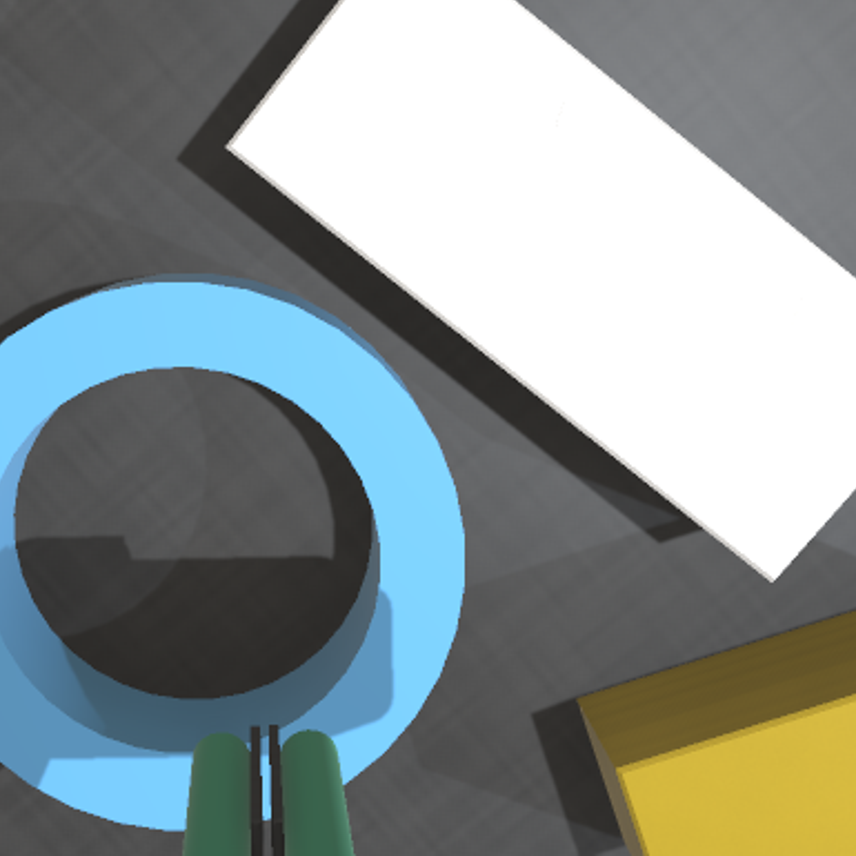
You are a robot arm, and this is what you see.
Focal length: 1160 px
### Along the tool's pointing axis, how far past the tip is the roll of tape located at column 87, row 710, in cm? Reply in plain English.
For the fingertips to be even with the roll of tape located at column 87, row 710, the arm must advance 9.0 cm.

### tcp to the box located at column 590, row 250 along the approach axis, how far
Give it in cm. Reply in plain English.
In the pointing direction, the distance still to close between the jaws and the box located at column 590, row 250 is 6.9 cm.

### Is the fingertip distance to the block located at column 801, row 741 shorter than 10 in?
yep

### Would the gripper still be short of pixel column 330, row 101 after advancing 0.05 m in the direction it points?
yep

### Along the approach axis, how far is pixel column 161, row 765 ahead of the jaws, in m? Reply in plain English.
In the gripper's forward direction, the gap from the tips to pixel column 161, row 765 measures 0.083 m.

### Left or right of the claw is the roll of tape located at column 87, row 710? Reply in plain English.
With respect to the fingers, the roll of tape located at column 87, row 710 is located on the left.

